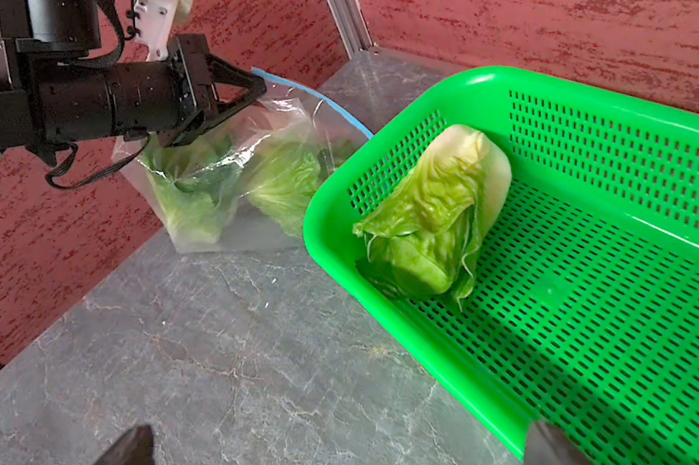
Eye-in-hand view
gripper has to go left to reach the green basket located at 641,350? Answer: Nope
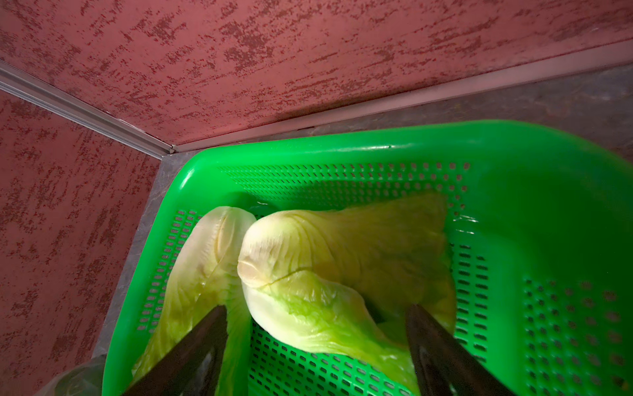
gripper has to go left to reach the green basket located at 342,144? Answer: Nope
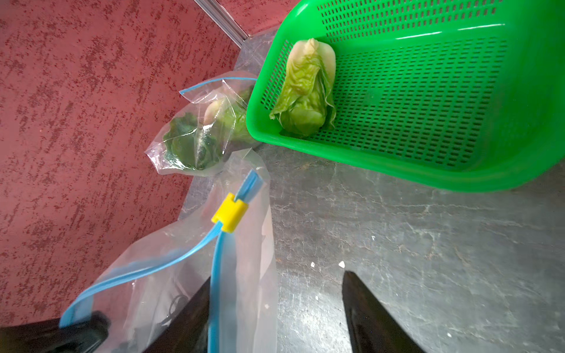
gripper has to go left to reach the filled bag located at 198,137? Answer: Yep
